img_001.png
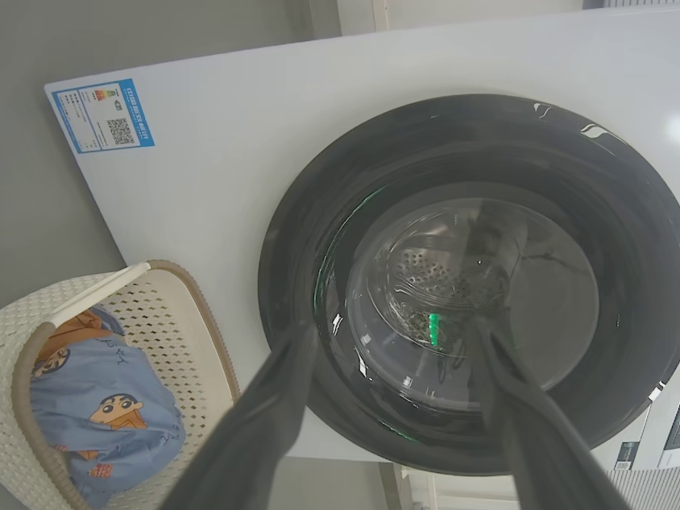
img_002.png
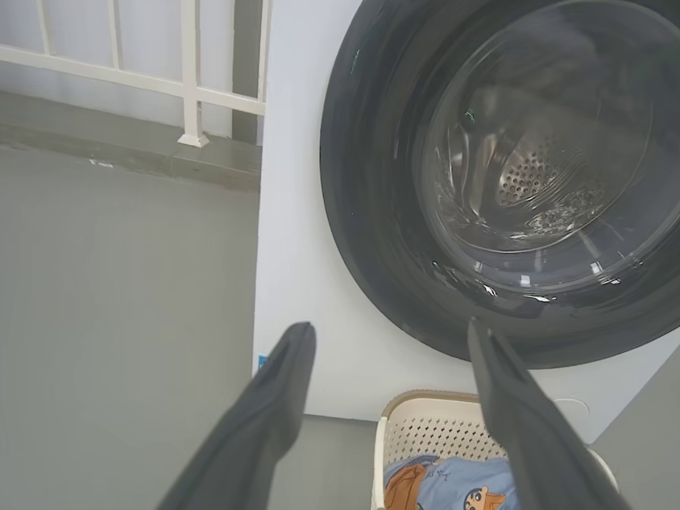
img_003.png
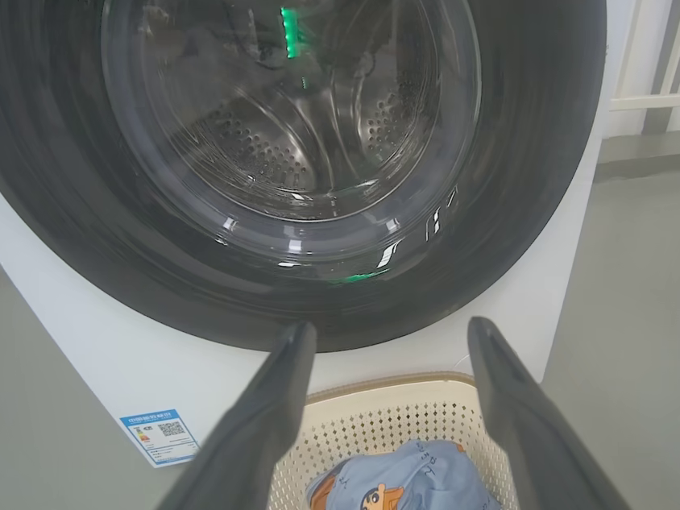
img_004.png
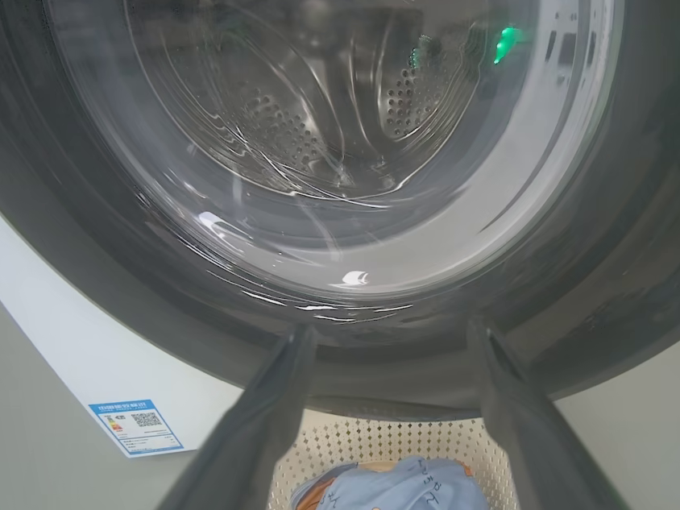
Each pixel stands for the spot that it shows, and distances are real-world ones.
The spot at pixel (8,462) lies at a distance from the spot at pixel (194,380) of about 31 cm.
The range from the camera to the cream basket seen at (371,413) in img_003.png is 49 cm.
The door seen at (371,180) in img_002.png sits 37 cm from the camera.
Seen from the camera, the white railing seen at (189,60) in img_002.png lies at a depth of 103 cm.
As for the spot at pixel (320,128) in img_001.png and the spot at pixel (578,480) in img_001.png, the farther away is the spot at pixel (320,128) in img_001.png.
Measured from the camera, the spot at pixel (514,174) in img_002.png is 42 cm away.
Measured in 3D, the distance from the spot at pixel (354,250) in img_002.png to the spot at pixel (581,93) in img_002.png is 27 cm.
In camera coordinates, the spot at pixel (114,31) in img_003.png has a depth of 30 cm.
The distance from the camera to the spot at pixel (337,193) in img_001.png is 38 cm.
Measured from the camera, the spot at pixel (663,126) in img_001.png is 30 cm away.
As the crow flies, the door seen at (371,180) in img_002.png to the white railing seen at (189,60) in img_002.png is 88 cm.
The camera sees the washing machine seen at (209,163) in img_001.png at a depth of 43 cm.
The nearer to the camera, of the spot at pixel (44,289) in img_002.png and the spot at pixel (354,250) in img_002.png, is the spot at pixel (354,250) in img_002.png.
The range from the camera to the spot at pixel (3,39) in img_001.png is 42 cm.
